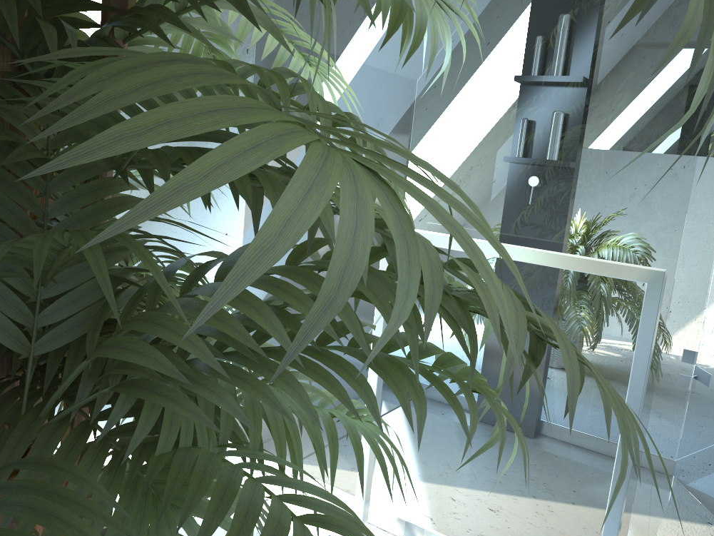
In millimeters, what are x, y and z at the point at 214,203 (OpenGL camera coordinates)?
(-460, 207, -2035)

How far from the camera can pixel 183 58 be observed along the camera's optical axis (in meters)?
0.22

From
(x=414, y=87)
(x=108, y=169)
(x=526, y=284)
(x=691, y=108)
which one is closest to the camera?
(x=691, y=108)

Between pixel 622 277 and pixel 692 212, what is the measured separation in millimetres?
1139

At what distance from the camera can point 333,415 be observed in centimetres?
59

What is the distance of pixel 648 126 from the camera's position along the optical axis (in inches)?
51.7

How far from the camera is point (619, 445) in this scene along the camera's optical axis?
1.28 metres

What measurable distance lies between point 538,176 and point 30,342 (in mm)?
1201

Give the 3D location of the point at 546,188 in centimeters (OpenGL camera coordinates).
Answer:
(43, 18, -144)

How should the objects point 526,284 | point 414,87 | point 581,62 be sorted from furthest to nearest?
point 414,87
point 526,284
point 581,62

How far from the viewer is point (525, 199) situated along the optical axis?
1.47m

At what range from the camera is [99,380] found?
0.45 metres

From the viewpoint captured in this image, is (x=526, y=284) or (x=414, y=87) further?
(x=414, y=87)

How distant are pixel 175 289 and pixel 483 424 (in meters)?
1.06

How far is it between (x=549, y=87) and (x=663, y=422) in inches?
57.4

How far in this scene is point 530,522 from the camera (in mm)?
1535

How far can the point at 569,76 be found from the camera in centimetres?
139

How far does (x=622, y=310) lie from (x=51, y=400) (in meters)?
1.22

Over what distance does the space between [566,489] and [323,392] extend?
111 cm

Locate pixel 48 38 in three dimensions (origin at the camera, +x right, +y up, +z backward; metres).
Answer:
(-0.19, 0.14, -0.40)

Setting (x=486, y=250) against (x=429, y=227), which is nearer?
(x=486, y=250)

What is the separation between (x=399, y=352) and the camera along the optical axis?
5.57ft
